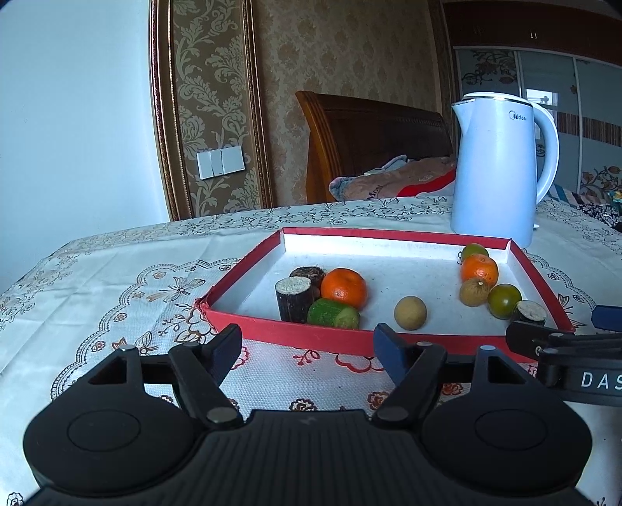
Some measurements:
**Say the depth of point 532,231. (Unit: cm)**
Approximately 37.4 cm.

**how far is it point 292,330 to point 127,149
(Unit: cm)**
83.3 cm or so.

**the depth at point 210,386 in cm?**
I'd estimate 7.1 cm.

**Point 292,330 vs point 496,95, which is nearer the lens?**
Point 292,330.

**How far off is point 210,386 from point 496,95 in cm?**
Somewhere around 46.0 cm.

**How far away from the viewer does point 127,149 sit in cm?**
Close to 71.9 cm.

